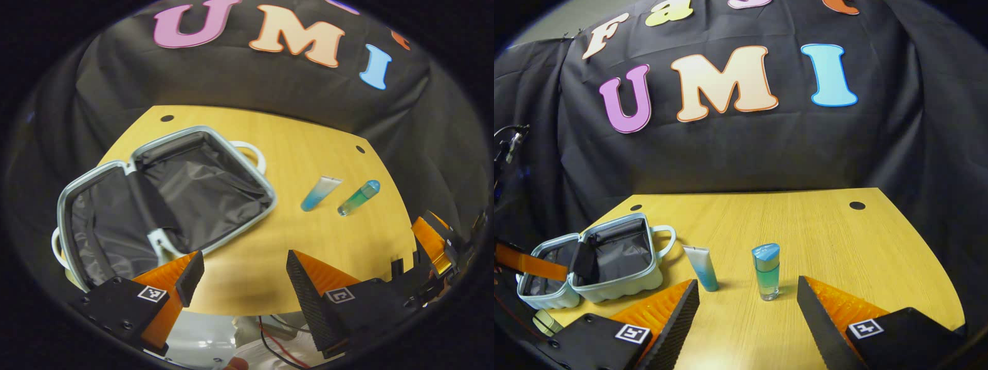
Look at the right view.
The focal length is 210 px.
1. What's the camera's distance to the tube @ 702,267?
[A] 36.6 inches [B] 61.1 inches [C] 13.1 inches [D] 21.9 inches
[C]
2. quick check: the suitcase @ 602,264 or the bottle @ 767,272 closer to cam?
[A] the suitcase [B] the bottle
[B]
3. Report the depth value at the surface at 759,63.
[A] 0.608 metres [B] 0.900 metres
[A]
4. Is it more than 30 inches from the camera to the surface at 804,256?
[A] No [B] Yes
[A]
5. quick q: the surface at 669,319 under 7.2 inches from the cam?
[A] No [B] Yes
[B]
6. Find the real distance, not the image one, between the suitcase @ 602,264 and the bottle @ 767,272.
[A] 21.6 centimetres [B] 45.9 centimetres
[B]
